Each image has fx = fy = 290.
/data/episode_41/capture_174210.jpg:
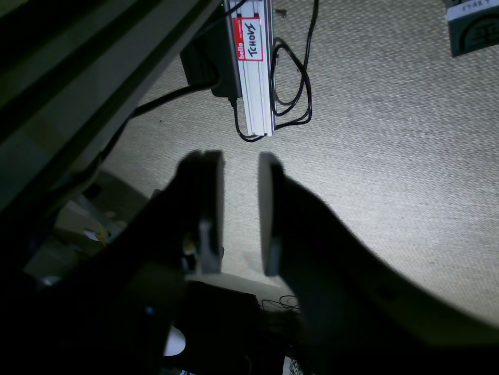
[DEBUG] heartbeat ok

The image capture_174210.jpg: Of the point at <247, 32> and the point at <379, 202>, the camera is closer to the point at <247, 32>.
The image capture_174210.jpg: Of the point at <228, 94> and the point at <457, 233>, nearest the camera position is the point at <228, 94>.
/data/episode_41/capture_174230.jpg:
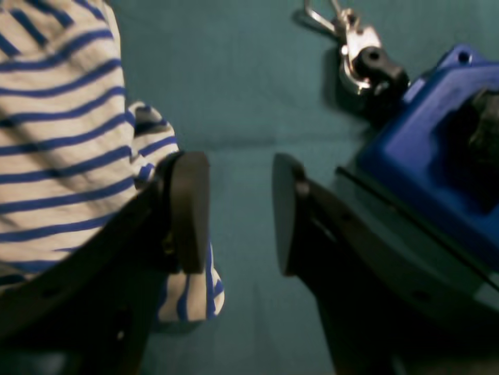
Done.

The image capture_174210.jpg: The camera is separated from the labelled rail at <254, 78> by 22.1 inches.
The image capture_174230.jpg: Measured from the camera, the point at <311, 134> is 8.1 inches away.
